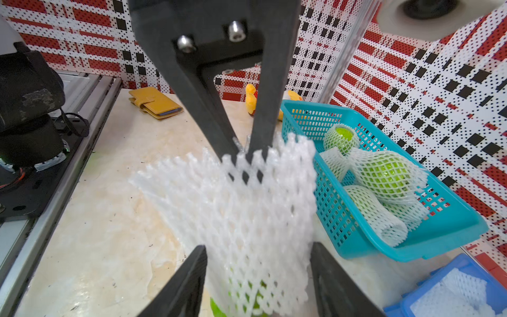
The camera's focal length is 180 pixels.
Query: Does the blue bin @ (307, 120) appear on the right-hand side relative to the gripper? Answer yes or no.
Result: yes
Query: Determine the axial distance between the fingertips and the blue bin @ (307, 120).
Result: 0.405 m
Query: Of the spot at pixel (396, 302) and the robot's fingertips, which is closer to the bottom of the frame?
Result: the spot at pixel (396, 302)
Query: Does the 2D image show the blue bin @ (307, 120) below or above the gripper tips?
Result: above
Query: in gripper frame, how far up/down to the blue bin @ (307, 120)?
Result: 0.046 m down
